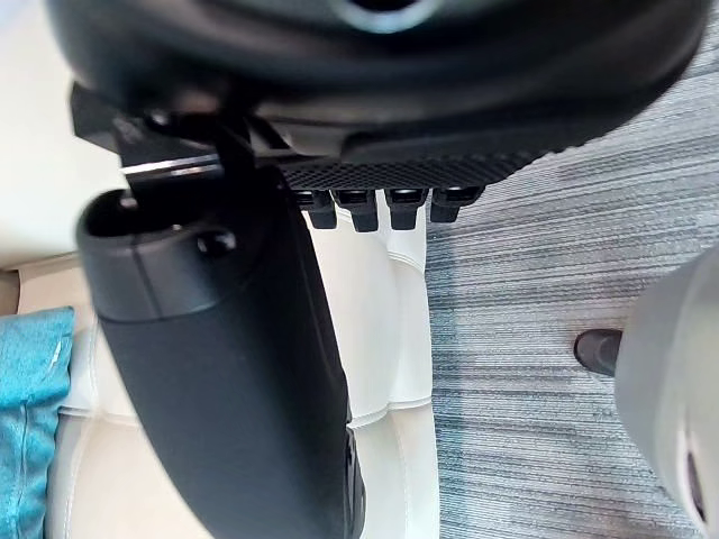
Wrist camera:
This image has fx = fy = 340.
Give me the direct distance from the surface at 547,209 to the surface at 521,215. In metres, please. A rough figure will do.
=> Roughly 0.04 metres in a straight line.
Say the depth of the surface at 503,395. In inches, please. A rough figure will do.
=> Roughly 21 inches from the viewpoint.
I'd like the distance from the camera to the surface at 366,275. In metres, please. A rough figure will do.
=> Looks like 0.34 metres.
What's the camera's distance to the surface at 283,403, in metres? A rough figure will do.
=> That's 0.06 metres.
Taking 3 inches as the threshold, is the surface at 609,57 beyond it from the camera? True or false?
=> False.
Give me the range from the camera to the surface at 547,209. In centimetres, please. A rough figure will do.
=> 55 centimetres from the camera.
